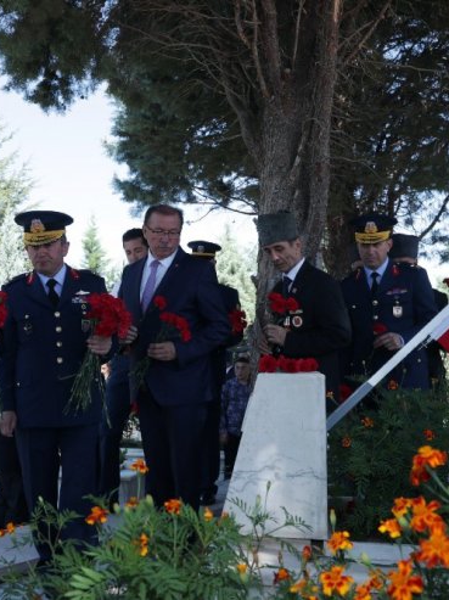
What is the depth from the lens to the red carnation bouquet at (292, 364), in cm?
442.6
